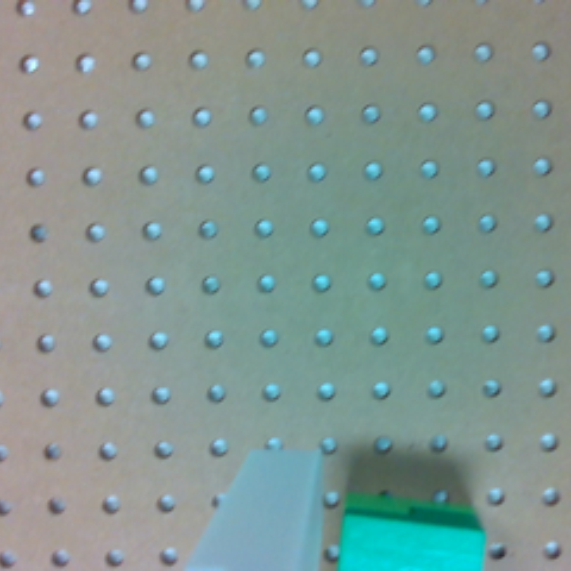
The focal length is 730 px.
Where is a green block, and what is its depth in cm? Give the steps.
Pixel: (388, 534)
Edges: (343, 532), (484, 532)
Size in the image = 484 − 343 = 141 px
Physical size ≈ 5.8 cm
Distance = focal length × physical size ÷ size in the image = 730 × 5.8 ÷ 141 = 30.0 cm
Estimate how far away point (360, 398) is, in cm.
33.4
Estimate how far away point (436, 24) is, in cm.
32.4
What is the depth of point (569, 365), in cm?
33.2
